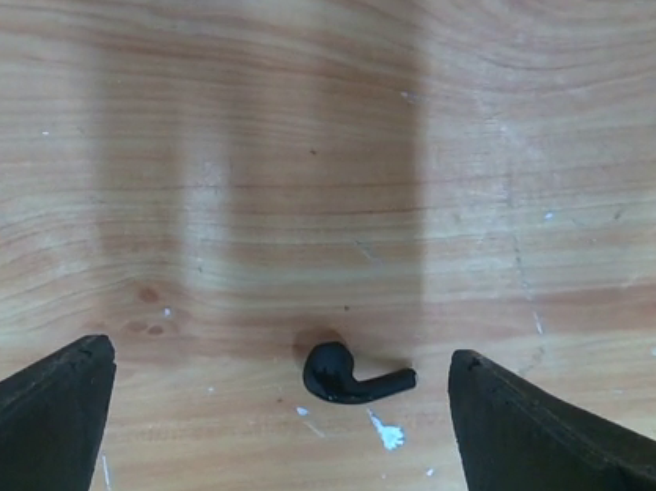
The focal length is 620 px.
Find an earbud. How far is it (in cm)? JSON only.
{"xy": [346, 378], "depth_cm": 17.9}
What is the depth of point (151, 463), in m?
0.20
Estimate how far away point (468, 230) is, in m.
0.16
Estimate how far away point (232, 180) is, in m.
0.16
